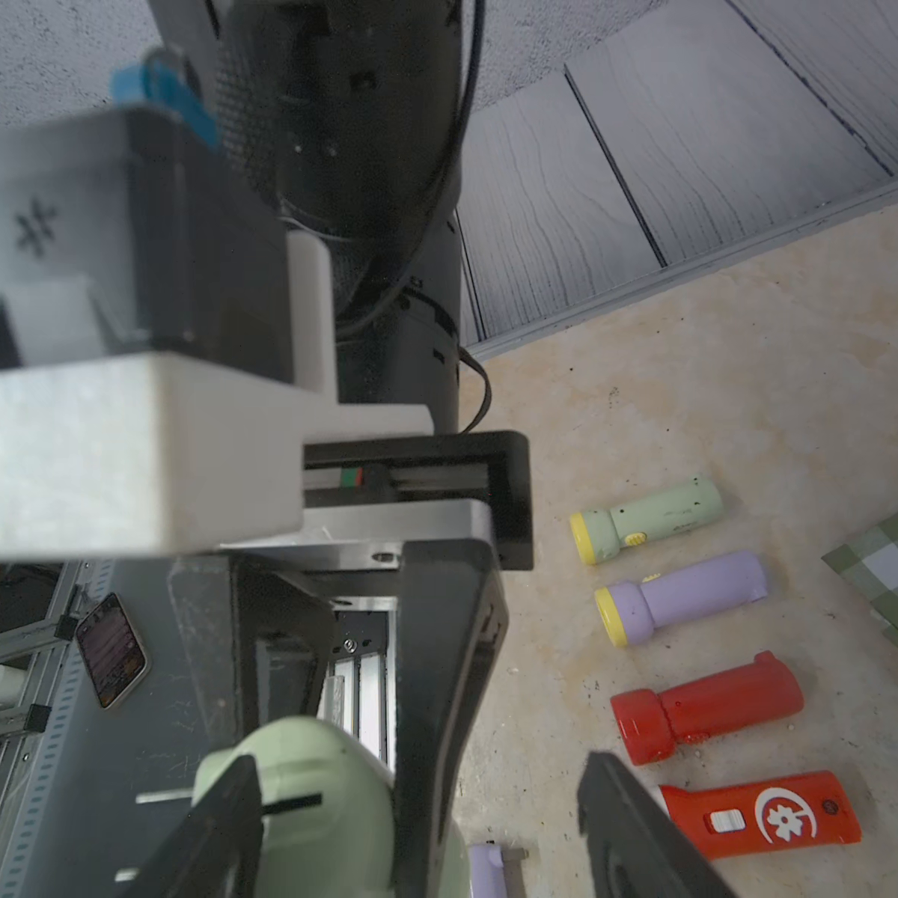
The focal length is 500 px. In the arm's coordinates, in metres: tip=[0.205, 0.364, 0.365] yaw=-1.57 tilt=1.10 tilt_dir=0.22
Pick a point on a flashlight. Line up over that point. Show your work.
Flashlight: pixel (307, 786)
Spot straight below the gripper: (453, 773)
Gap right in the picture ≈ -0.023 m
Gap up in the picture ≈ -0.003 m
Picture right, in the arm's axes = (cos(yaw), sin(yaw)) = (cos(-1.57), sin(-1.57)) = (0.001, -1.000)
Picture up, in the arm's axes = (-sin(yaw), cos(yaw)) = (1.000, 0.001)
Move = gap right × picture right + gap up × picture up = -0.023 × (0.001, -1.000) + (-0.003) × (1.000, 0.001) = (-0.003, 0.023) m
Goal = tip + move = (0.205, 0.364) + (-0.003, 0.023) = (0.202, 0.387) m
Length of the move = √((-0.003)² + 0.023²) = 0.023 m
Lined up already (within 0.02 m)? 0.023 ≥ 0.02, so no
